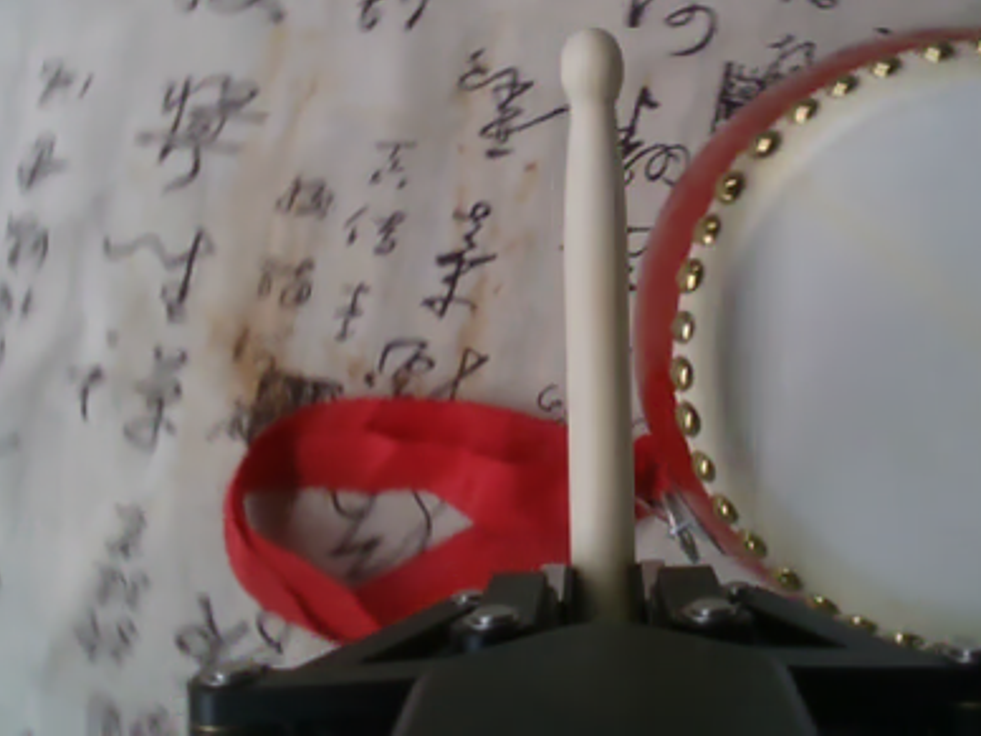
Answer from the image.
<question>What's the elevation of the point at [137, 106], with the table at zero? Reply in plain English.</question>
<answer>Its height is 0 millimetres.</answer>
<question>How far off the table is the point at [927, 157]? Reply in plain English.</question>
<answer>It's 113 millimetres up.</answer>
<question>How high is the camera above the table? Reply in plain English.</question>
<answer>It's 410 millimetres up.</answer>
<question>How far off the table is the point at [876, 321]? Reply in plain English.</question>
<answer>It's 114 millimetres up.</answer>
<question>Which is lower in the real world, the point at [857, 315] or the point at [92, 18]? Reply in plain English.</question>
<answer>It's the point at [92, 18].</answer>
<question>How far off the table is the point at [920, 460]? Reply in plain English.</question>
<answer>Its height is 114 millimetres.</answer>
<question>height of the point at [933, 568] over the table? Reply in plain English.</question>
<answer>It's 112 millimetres up.</answer>
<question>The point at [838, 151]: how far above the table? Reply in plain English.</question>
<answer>Its height is 112 millimetres.</answer>
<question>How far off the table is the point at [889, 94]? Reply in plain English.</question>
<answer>It's 111 millimetres up.</answer>
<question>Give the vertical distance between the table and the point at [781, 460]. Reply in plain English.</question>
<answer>It's 113 millimetres up.</answer>
